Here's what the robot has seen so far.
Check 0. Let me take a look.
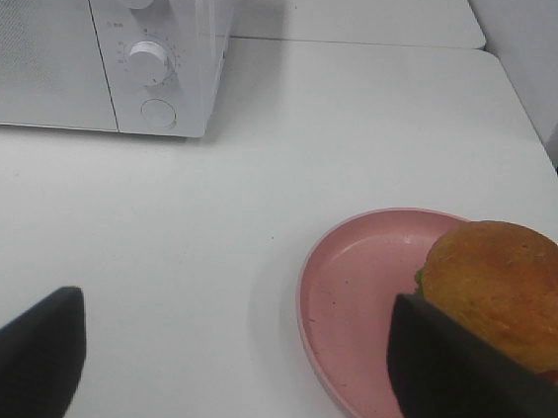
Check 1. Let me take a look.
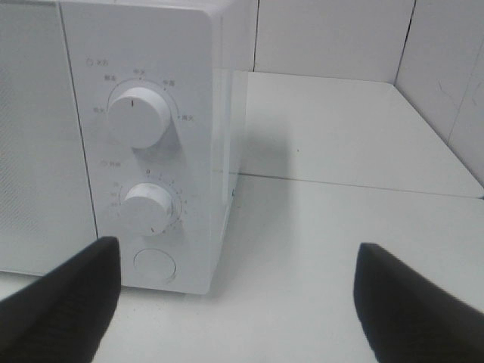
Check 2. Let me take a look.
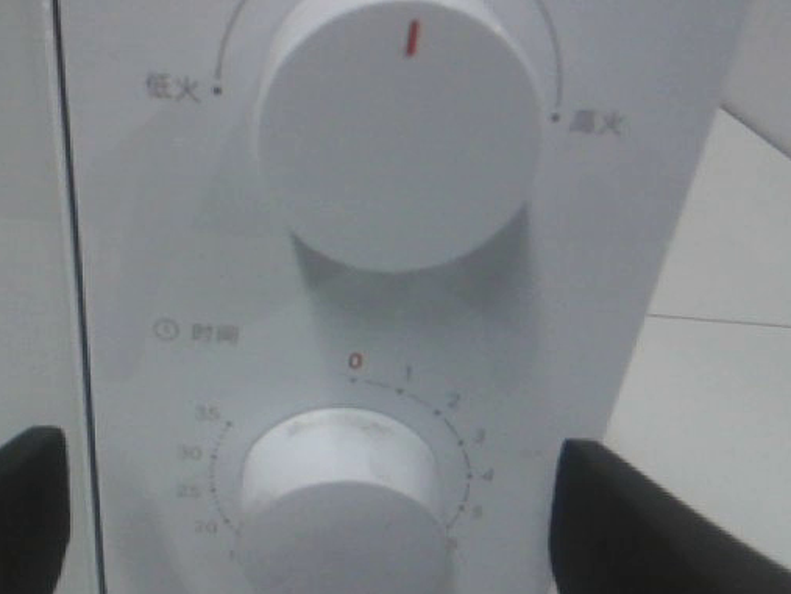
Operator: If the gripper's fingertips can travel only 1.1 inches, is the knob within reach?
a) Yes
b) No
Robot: b)
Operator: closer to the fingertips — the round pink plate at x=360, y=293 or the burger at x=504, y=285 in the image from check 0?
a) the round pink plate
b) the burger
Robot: b)
